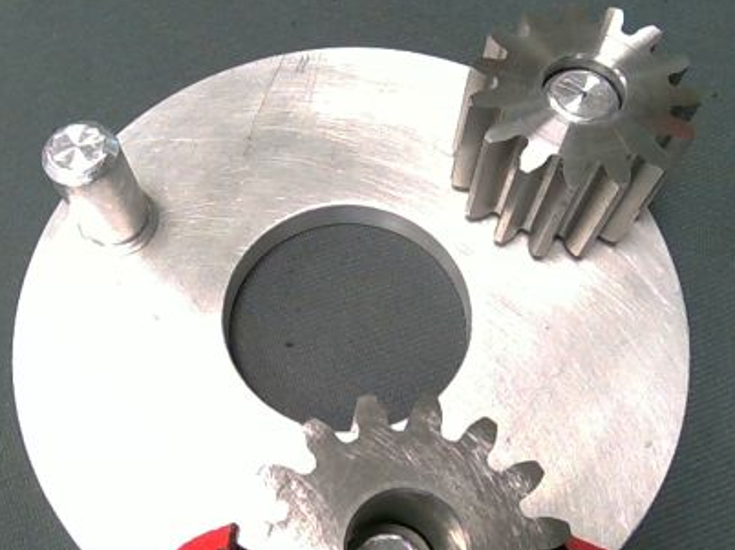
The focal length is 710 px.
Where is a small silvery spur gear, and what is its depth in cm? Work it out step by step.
Position in the image: (575, 121)
Edges: (517, 233), (622, 22)
Size in the image = √((622 - 517)² + (233 - 22)²) = 236 px
True size ≈ 4.2 cm
Depth = focal length × true size / size in the image = 710 × 4.2 / 236 = 12.6 cm
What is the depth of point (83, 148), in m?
0.125
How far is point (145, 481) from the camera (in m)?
0.132
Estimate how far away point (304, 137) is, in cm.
15.3
